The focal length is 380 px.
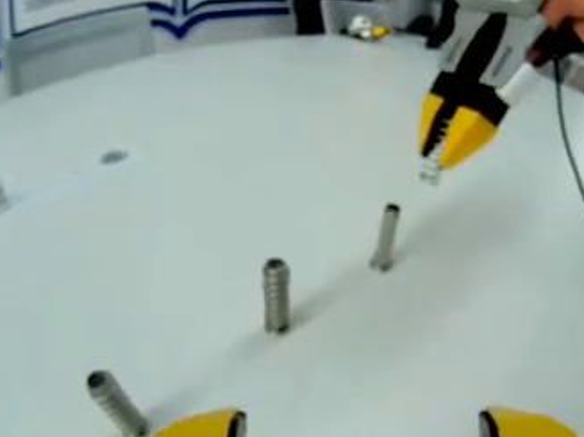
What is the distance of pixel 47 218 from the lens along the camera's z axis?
34.2 centimetres

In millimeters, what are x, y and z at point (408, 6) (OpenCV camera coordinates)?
(718, -1445, 2178)

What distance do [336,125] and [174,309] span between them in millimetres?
382

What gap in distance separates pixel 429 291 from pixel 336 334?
0.087m

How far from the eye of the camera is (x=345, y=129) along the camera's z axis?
0.535 m

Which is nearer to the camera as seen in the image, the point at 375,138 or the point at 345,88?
the point at 375,138

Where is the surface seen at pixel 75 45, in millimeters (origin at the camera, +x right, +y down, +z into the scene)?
(-585, -450, 806)

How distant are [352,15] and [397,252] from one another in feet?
4.572

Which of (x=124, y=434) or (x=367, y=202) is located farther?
(x=367, y=202)

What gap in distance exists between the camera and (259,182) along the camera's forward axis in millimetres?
403

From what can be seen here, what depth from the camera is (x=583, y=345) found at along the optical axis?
0.225 m

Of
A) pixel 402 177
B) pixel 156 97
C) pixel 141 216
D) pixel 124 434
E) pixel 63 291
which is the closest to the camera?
pixel 124 434

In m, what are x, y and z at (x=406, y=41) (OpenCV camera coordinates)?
(0.447, -0.742, 1.402)

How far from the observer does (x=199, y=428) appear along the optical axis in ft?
0.298

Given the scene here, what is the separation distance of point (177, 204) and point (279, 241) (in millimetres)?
117

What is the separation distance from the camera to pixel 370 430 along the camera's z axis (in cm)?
18.8

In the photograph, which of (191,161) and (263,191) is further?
(191,161)

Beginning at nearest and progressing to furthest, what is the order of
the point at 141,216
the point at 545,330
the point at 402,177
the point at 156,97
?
the point at 545,330 < the point at 141,216 < the point at 402,177 < the point at 156,97

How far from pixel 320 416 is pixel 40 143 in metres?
0.558

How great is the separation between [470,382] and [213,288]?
195mm

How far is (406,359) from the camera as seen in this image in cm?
22.9

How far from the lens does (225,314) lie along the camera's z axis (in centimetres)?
25.8

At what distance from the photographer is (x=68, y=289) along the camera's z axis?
0.268m
